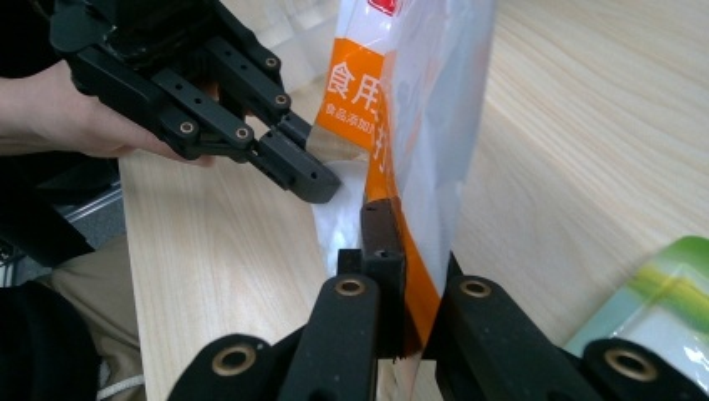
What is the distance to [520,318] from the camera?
0.061 meters

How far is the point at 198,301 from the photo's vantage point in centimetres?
23.6

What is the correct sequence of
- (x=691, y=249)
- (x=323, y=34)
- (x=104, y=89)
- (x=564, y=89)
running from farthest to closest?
(x=323, y=34) → (x=564, y=89) → (x=691, y=249) → (x=104, y=89)

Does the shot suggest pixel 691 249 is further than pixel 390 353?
Yes

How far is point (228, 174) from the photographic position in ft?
0.960

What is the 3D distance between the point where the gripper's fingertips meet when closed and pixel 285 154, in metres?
0.072

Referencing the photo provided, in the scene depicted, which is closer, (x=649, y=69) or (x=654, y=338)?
(x=654, y=338)

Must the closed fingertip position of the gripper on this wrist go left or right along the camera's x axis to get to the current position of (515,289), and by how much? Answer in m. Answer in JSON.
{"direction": "right", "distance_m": 0.079}

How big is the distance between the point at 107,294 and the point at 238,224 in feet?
0.642

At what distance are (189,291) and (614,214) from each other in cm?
26.6

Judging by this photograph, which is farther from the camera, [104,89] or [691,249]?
[691,249]

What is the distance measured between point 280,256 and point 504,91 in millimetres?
206

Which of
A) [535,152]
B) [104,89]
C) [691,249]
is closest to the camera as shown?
[104,89]

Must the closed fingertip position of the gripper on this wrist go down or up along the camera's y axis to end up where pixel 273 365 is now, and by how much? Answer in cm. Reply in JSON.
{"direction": "down", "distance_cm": 1.9}

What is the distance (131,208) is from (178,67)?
0.172m

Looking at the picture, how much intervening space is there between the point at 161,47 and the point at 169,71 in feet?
0.033

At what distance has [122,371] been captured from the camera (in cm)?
31.9

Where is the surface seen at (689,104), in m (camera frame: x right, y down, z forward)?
(0.218, -0.062, 0.235)

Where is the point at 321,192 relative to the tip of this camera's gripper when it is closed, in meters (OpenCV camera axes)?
(-0.024, -0.010, 0.058)

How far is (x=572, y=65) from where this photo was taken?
0.275 meters

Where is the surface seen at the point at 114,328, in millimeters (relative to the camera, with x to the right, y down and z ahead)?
(-227, 122, 342)

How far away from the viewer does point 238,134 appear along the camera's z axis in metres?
0.162

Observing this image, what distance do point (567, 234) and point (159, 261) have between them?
0.268m

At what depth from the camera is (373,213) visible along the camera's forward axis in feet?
0.330

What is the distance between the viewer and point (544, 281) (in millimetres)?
196

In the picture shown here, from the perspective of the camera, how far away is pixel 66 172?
3.830 ft

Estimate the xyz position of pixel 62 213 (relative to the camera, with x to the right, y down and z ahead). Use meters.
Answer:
(-1.024, 0.044, 1.268)
